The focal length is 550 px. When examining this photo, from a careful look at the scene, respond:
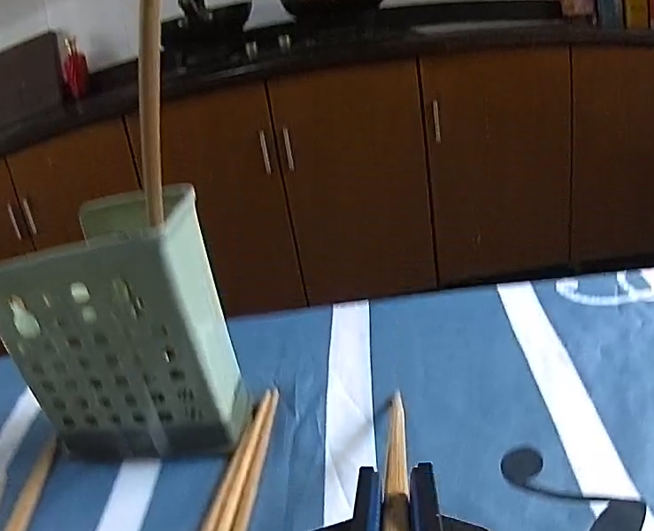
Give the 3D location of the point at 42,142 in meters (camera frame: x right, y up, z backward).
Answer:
(-0.765, 0.351, -1.306)

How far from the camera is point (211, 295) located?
29.4 cm

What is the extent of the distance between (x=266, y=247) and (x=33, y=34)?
1.262 meters

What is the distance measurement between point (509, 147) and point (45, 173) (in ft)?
4.073

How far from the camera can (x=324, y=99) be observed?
1313 millimetres

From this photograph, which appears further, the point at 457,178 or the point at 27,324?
the point at 457,178

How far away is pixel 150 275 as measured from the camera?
247mm

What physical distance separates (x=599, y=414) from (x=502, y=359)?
79 millimetres

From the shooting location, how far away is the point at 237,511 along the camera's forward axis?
0.256 m

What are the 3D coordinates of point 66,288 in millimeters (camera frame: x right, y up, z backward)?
(-131, -8, -253)

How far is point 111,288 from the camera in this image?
0.826 feet

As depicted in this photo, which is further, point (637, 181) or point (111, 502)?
point (637, 181)

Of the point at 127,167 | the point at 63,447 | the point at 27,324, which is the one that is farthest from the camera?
the point at 127,167

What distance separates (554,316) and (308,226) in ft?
3.656

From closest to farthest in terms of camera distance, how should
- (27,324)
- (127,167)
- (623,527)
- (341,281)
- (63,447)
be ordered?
(623,527) → (27,324) → (63,447) → (127,167) → (341,281)

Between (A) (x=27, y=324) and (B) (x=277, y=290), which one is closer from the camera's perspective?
(A) (x=27, y=324)

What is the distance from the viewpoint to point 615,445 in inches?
9.90

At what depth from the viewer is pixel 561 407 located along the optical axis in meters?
0.287

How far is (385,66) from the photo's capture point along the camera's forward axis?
50.52 inches

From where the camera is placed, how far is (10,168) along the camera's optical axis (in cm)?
132.9

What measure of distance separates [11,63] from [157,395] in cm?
192.9

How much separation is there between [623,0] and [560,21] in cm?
23.9

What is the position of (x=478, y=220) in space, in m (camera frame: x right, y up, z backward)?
(0.411, 0.128, -1.462)
